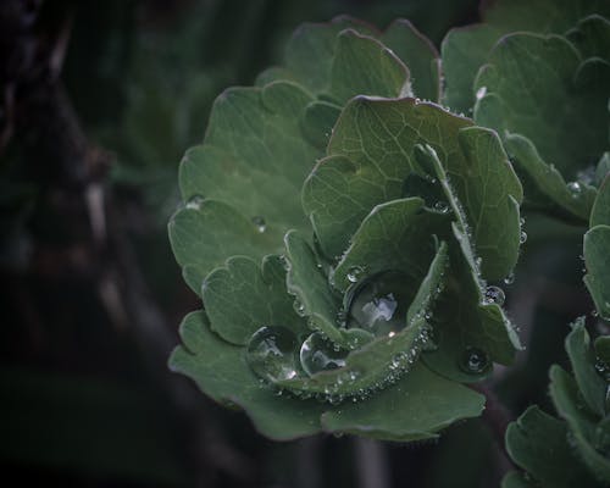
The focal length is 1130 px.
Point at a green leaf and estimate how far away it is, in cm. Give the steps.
Location: (301, 414)
Opposite edges: (170, 365), (477, 414)
Apparent size = √((477 - 170)² + (414 - 365)²) = 311 px
True size ≈ 3.3 cm
Depth = focal length · true size / apparent size = 1130 · 3.3 / 311 = 12.0 cm
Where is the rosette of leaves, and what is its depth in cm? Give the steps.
Location: (345, 242)
Opposite edges: (345, 18), (345, 432)
Apparent size = 432 - 18 = 414 px
True size ≈ 4.4 cm
Depth = focal length · true size / apparent size = 1130 · 4.4 / 414 = 12.0 cm
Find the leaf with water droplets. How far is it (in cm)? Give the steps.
Location: (383, 348)
Opposite edges: (330, 395), (445, 266)
Apparent size = √((445 - 330)² + (395 - 266)²) = 173 px
True size ≈ 1.7 cm
Depth = focal length · true size / apparent size = 1130 · 1.7 / 173 = 11.1 cm
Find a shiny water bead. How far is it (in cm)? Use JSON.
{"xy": [382, 303], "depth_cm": 12.3}
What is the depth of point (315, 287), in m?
0.119
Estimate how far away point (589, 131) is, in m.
0.136
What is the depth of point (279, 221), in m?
0.133
